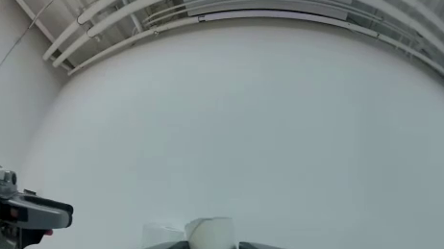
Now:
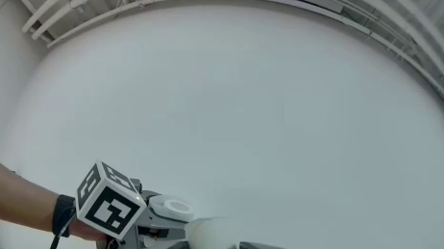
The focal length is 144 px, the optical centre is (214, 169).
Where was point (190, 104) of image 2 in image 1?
[217, 125]
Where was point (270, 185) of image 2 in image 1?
[310, 207]
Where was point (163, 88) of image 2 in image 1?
[187, 111]
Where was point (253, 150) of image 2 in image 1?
[288, 170]
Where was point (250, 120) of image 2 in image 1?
[281, 138]
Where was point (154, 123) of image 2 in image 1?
[180, 147]
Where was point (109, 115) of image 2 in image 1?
[132, 140]
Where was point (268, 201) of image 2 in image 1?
[309, 225]
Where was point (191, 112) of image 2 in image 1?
[218, 133]
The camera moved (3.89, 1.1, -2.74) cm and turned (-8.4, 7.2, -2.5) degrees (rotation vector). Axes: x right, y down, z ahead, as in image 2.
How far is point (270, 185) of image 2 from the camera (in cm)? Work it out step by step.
In image 1: (310, 207)
Lens distortion: too large to triangulate
Depth ≈ 38.2 cm
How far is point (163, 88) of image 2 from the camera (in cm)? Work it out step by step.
In image 1: (187, 111)
Lens distortion: too large to triangulate
Depth ≈ 47.5 cm
